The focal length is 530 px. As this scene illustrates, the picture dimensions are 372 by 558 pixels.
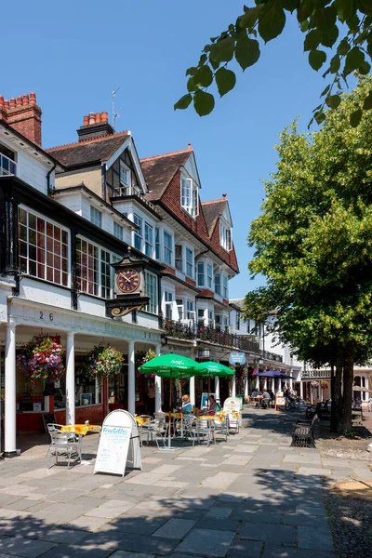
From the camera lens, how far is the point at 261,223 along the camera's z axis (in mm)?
20188

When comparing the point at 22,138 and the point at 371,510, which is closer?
the point at 371,510

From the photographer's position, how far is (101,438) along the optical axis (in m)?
11.3

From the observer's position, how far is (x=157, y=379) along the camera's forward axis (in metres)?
25.0

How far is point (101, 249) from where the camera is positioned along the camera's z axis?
19719 mm

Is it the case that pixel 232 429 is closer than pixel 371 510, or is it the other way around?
pixel 371 510

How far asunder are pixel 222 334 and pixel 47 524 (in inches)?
1188

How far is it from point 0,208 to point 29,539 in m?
9.28

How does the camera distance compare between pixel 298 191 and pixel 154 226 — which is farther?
pixel 154 226

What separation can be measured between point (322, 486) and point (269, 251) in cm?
1040

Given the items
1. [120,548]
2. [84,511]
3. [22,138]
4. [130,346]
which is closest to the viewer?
[120,548]

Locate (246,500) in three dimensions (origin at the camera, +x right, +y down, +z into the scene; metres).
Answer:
(1.04, 3.77, 8.96)

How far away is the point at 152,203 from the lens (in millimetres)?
27219

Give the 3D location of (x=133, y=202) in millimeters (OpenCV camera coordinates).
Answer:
(-2376, -3470, 23844)

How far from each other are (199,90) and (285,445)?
49.8 feet

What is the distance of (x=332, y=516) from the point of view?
7.98 m

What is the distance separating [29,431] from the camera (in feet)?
61.9

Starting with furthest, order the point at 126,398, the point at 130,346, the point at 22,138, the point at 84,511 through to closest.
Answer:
the point at 126,398, the point at 130,346, the point at 22,138, the point at 84,511

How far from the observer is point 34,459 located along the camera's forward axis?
1305cm

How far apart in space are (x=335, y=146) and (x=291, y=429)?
38.0ft

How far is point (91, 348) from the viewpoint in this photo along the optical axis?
22.4 m

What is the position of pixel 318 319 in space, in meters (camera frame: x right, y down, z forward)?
(4.25, 1.30, 16.91)

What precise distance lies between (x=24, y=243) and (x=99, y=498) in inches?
313
